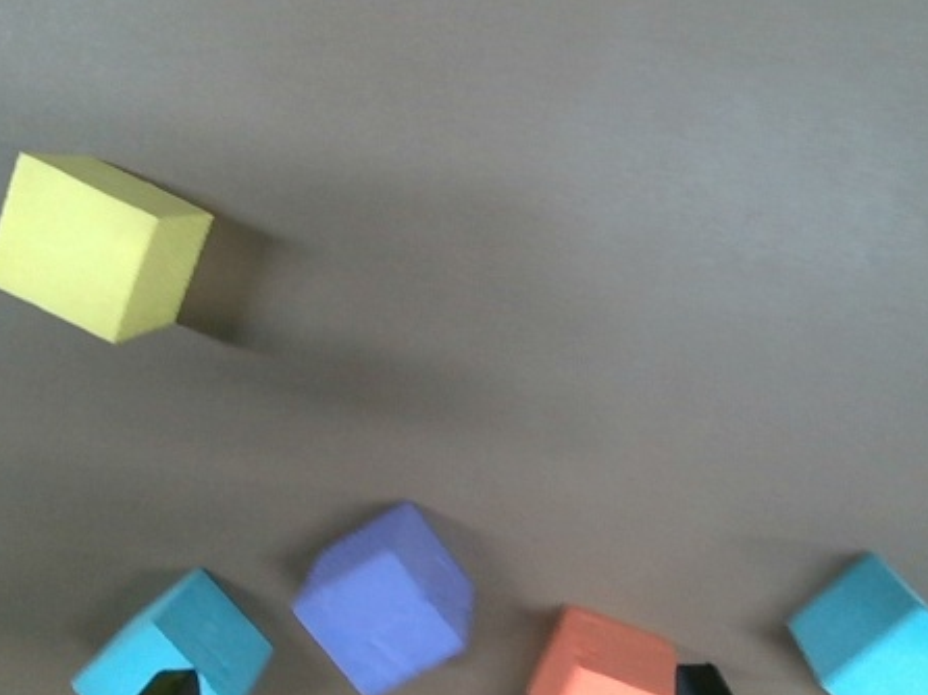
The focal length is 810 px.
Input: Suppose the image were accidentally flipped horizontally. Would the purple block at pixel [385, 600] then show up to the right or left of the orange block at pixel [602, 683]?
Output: right
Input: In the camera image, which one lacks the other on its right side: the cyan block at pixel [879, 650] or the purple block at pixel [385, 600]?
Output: the cyan block
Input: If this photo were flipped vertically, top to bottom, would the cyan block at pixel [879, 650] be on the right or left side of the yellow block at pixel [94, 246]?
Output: right
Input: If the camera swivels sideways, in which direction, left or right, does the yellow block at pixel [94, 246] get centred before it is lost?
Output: left
